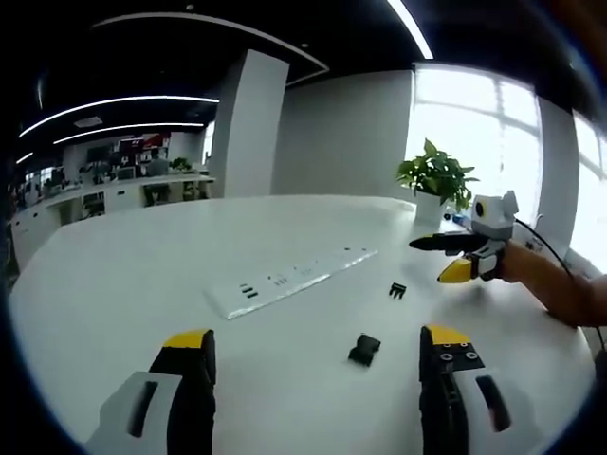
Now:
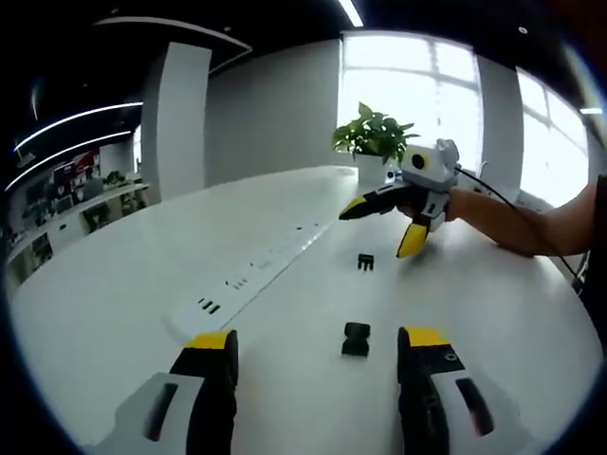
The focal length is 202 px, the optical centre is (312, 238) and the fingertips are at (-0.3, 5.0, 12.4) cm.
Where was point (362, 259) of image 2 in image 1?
[395, 287]
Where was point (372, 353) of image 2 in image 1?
[375, 366]
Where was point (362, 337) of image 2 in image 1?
[370, 350]
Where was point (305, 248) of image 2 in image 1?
[348, 267]
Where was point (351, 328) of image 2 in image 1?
[364, 339]
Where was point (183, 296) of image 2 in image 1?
[225, 279]
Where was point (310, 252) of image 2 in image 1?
[351, 271]
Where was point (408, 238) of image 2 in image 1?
[452, 267]
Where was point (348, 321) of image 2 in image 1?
[363, 333]
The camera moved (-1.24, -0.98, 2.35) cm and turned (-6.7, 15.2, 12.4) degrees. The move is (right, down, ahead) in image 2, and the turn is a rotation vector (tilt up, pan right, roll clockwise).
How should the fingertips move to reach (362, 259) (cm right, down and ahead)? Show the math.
Match in image 1: (395, 287)
Lens distortion: too large to triangulate
Depth by eye ~ 24.7 cm
Right of the camera ~ 6.3 cm
Down from the camera ~ 2.6 cm
From the fingertips = (right, down, depth) - fingertips = (6.3, 2.6, 24.7) - (-0.3, 5.0, 12.4) = (6.6, -2.4, 12.3) cm
Between the fingers? no
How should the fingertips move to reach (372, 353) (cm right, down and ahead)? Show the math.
Match in image 1: (375, 366)
Lens distortion: too large to triangulate
Depth by eye ~ 12.9 cm
Right of the camera ~ 4.5 cm
Down from the camera ~ 8.6 cm
From the fingertips = (right, down, depth) - fingertips = (4.5, 8.6, 12.9) - (-0.3, 5.0, 12.4) = (4.8, 3.6, 0.5) cm
Between the fingers? no
